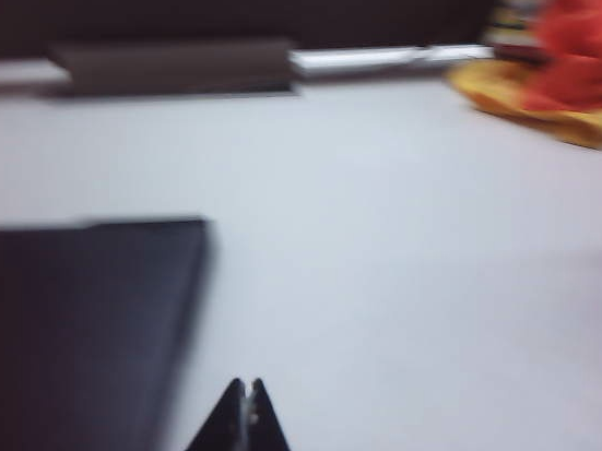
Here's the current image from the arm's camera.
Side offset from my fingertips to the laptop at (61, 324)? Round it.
Left by 13cm.

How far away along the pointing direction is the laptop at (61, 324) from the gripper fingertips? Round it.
15cm.

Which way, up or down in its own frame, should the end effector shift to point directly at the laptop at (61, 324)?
Down.

